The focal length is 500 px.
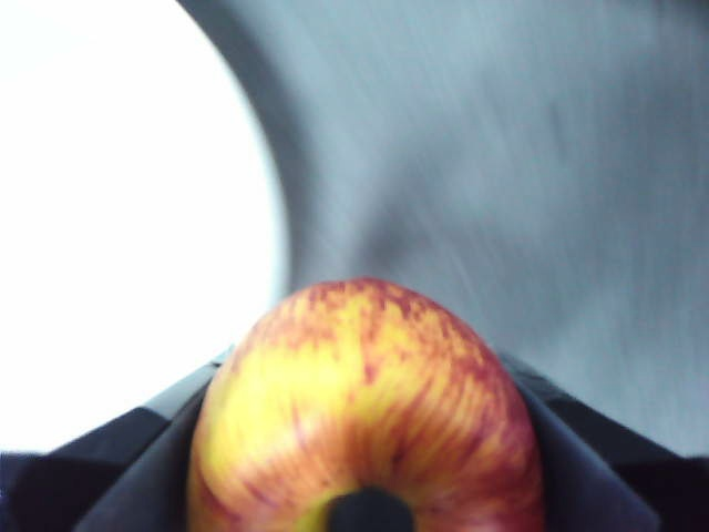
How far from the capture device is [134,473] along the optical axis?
8.1 cm

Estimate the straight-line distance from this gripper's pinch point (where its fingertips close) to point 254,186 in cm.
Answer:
6.9

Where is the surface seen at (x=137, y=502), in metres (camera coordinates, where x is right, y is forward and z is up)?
(-0.037, 0.083, -0.039)

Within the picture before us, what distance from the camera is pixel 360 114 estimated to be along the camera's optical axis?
0.185 metres

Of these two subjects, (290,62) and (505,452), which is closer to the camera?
(505,452)

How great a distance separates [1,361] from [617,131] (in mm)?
248

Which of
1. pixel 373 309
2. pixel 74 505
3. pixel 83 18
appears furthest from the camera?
pixel 83 18

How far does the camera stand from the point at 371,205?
18.7 centimetres

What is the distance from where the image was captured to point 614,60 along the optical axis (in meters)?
0.176

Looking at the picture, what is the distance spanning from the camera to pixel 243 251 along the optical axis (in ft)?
0.576

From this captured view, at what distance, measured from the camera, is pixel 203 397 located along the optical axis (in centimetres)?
10.2

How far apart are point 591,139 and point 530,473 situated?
13.4 cm

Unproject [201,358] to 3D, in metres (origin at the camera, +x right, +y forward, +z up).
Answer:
(-0.059, 0.184, -0.034)

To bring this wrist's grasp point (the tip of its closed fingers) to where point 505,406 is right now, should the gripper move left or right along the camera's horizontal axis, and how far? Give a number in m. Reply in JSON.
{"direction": "right", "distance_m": 0.025}

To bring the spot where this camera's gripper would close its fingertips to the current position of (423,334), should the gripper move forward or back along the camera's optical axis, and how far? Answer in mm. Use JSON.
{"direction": "back", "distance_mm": 45}

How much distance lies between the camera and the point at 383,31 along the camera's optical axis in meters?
0.181

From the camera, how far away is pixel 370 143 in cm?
18.5

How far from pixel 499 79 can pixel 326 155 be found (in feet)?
0.223

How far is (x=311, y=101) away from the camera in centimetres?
18.6

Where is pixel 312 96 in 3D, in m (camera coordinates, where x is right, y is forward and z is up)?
(-0.019, 0.185, 0.062)

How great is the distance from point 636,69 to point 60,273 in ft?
0.734

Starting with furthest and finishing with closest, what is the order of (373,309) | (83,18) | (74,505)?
(83,18) → (373,309) → (74,505)

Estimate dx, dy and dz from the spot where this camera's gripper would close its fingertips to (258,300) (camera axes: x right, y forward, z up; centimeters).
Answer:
(-3.6, 4.0, 1.3)

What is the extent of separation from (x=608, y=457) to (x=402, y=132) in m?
0.132

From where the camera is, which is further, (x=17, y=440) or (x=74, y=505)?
(x=17, y=440)

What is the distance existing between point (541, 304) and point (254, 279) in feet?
0.345

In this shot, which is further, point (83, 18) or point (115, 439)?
point (83, 18)
